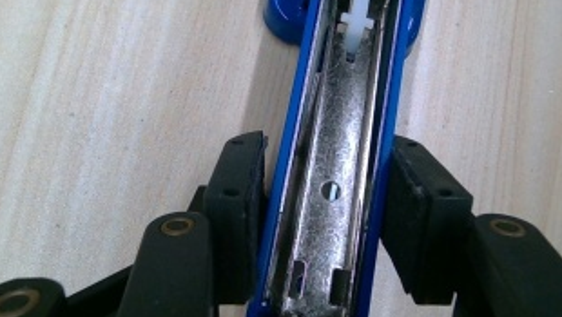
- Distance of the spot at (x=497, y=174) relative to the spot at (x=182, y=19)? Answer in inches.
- 4.5 in
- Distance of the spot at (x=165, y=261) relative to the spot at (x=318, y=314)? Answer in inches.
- 1.4 in
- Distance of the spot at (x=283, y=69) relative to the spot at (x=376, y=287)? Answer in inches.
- 2.9 in
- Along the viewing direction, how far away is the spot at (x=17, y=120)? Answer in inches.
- 4.6 in
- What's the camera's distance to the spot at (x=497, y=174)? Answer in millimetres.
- 125 mm
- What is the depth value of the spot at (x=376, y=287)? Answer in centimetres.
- 11.5 cm
